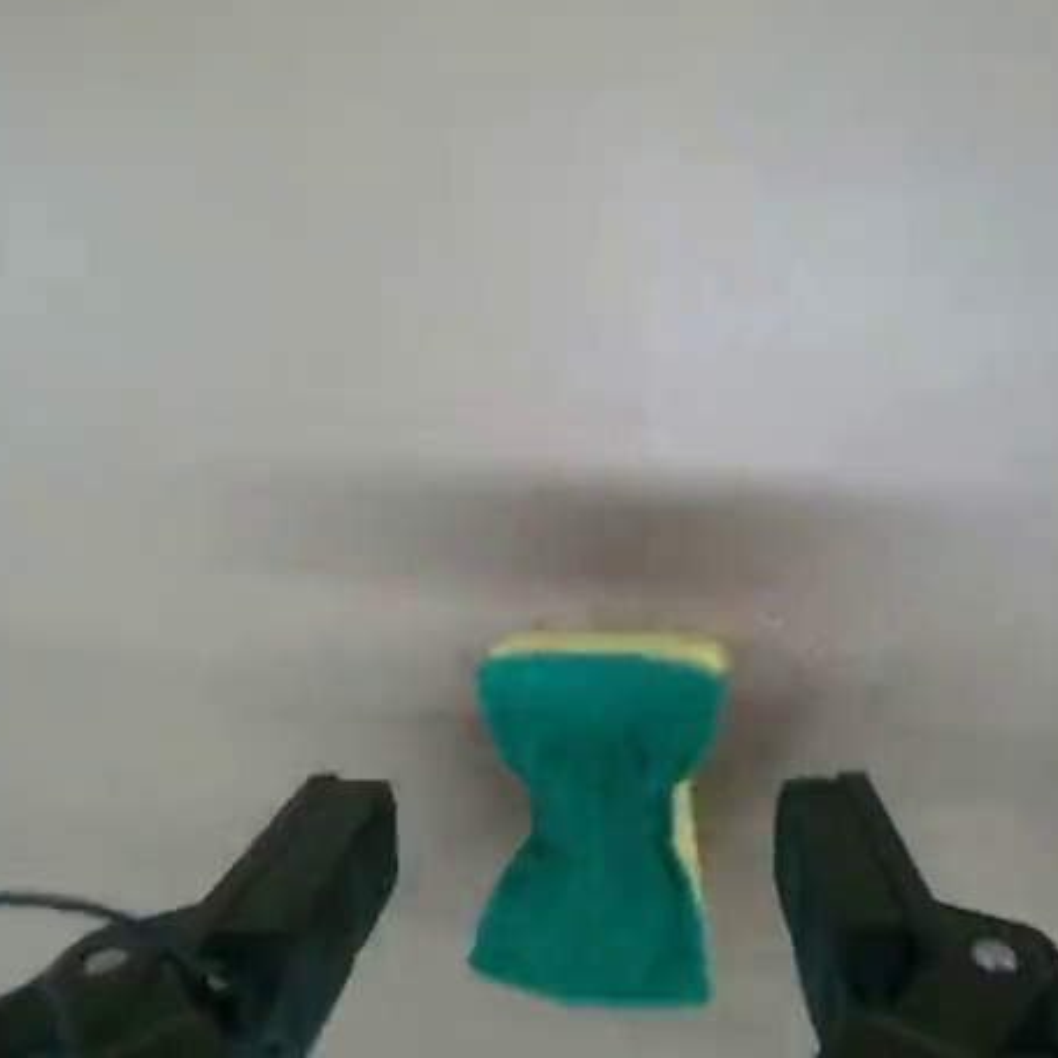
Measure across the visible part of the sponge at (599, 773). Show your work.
Real size ~ 10.1 cm
Opposite edges: (596, 1003), (602, 633)
Size in pixels = sqrt((602 - 596)**2 + (1003 - 633)**2) = 370 px
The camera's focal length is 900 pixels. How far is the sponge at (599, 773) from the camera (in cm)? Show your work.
Distance = focal length * real size / size in pixels = 900 * 10.1 / 370 = 24.6 cm
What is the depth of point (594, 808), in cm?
24.1
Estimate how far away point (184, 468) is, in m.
0.275
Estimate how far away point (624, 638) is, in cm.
26.1
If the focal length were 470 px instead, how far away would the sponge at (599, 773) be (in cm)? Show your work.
Distance = focal length * real size / size in pixels = 470 * 10.1 / 370 = 12.8 cm
